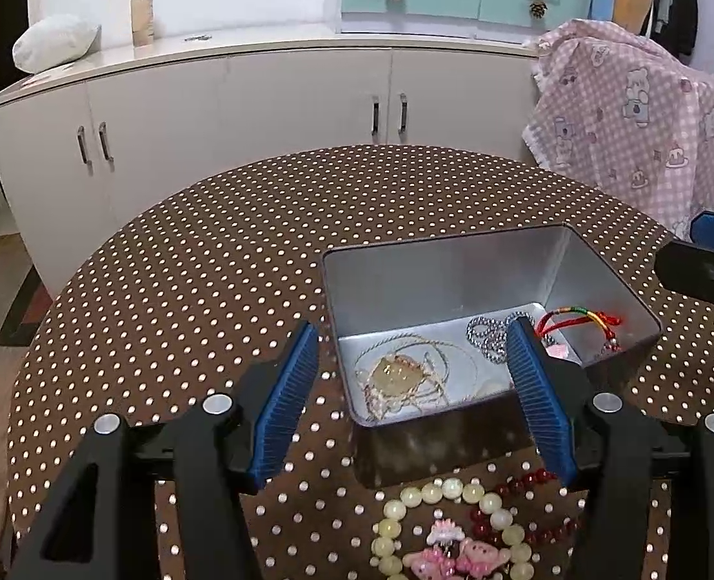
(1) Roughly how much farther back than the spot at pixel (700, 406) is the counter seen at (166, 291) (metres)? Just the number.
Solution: 0.086
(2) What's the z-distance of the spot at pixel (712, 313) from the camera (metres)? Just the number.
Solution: 0.219
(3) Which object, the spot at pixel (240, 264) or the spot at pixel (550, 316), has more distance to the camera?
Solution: spot at pixel (240, 264)
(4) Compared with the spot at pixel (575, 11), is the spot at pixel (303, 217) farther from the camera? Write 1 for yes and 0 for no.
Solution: 0
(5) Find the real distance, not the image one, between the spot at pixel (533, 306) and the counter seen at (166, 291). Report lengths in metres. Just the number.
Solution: 0.246
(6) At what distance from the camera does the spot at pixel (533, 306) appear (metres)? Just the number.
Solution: 0.237
